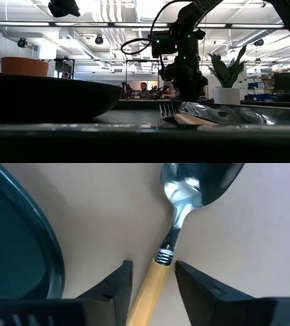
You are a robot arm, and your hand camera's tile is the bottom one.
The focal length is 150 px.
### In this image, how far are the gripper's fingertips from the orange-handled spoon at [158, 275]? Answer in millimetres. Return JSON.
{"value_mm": 11}

